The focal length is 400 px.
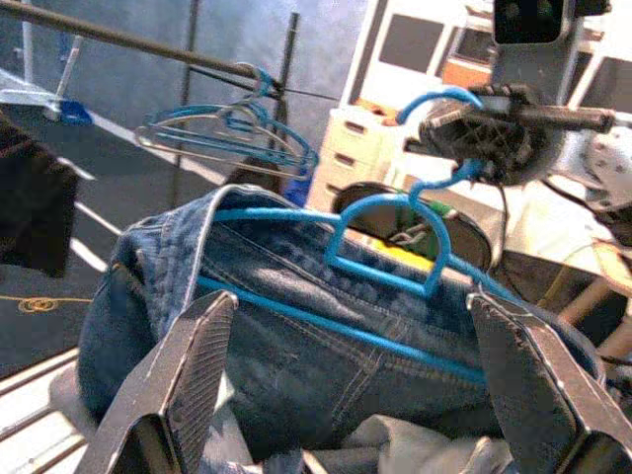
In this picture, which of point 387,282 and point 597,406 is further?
point 387,282

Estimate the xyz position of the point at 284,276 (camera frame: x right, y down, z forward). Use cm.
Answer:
(-2.2, 2.7, 26.0)

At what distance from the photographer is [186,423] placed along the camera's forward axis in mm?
73

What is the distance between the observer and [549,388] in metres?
0.073

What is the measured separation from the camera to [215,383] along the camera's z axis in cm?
9.1

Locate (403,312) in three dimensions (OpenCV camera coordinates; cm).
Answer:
(5.5, 5.0, 25.9)

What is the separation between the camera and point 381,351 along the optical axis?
26.2 cm

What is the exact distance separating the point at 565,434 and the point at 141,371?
0.077 meters

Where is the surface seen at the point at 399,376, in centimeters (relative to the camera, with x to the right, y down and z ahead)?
(5.3, 9.4, 26.5)

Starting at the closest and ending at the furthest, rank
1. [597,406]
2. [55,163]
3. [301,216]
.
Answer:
[597,406], [301,216], [55,163]

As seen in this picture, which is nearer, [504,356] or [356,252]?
[504,356]

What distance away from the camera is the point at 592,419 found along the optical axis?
66mm

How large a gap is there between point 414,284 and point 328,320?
0.059 meters

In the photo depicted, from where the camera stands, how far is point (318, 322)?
0.847 ft

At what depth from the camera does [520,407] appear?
82 mm

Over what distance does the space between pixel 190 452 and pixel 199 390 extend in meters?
0.011

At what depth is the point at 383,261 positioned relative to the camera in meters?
0.260

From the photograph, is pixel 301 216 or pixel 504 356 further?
pixel 301 216

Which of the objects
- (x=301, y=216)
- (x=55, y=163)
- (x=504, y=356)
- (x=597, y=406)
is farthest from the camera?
(x=55, y=163)

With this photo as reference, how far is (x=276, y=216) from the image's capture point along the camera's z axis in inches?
9.87

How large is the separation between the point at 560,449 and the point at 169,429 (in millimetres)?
68

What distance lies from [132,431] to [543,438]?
0.241 ft

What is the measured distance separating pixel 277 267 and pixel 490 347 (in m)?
0.178
